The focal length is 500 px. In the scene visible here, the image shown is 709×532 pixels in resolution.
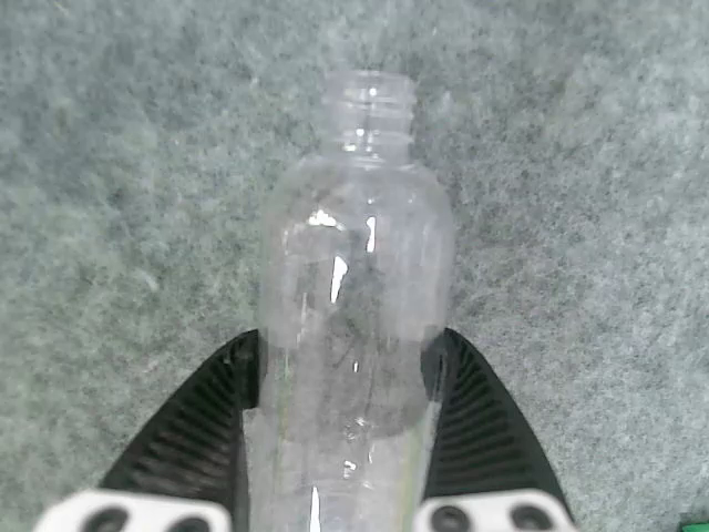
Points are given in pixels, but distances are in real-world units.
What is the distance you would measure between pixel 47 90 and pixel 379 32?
0.082 metres

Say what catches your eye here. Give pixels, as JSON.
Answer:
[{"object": "uncapped clear bottle", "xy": [352, 278]}]

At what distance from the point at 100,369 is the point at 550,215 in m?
0.136

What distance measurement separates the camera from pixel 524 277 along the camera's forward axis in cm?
15.4

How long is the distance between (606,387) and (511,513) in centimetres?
11.0

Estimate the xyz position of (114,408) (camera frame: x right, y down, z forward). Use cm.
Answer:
(-7.0, 4.0, 14.2)

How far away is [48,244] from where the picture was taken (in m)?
0.127

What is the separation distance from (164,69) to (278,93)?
28 mm

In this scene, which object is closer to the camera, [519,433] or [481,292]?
[519,433]

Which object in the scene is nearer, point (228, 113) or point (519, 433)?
point (519, 433)

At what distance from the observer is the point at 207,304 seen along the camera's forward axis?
0.138m

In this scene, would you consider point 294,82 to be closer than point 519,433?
No

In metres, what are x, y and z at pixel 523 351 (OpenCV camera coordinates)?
(0.051, 0.027, 0.161)

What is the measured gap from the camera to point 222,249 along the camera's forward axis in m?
0.135

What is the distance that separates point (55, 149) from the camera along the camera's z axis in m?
0.122

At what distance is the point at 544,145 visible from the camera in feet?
0.475

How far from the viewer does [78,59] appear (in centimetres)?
11.8

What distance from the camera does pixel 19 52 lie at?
117 millimetres
